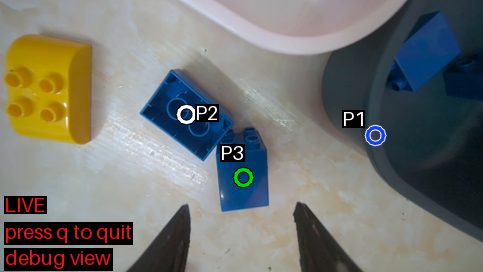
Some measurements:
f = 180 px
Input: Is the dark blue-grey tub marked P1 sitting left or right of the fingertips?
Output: right
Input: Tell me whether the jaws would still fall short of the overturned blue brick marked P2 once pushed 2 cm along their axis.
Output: Yes
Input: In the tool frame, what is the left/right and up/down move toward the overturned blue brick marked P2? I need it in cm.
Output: 3.3 to the left, then 3.5 up
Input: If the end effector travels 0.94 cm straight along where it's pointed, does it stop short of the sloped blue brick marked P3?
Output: Yes
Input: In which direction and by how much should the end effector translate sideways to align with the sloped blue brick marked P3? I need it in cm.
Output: 0.2 to the right
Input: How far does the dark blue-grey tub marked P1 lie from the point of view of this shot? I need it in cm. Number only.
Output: 7.6
